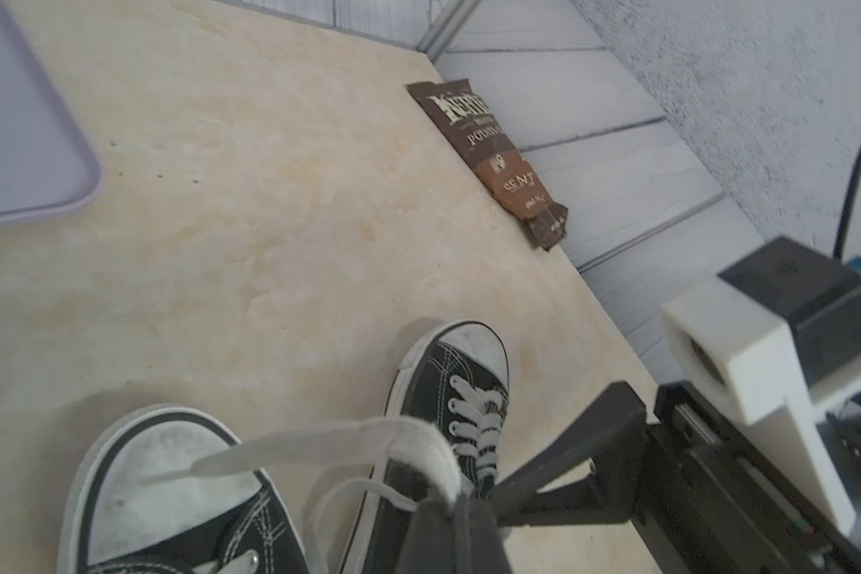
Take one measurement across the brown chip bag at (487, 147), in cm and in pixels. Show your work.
Physical span ≈ 27.3 cm
Edge pixels: (435, 83), (561, 238)
Span in the image = √((561 - 435)² + (238 - 83)²) = 200 px
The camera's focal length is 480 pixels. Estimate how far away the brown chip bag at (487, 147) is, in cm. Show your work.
Distance = focal length · physical span / span in the image = 480 · 27.3 / 200 = 65.5 cm
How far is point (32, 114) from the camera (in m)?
0.283
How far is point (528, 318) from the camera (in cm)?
53.6
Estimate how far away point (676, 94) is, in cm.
65.5
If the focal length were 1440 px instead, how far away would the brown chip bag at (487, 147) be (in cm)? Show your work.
Distance = focal length · physical span / span in the image = 1440 · 27.3 / 200 = 196.6 cm
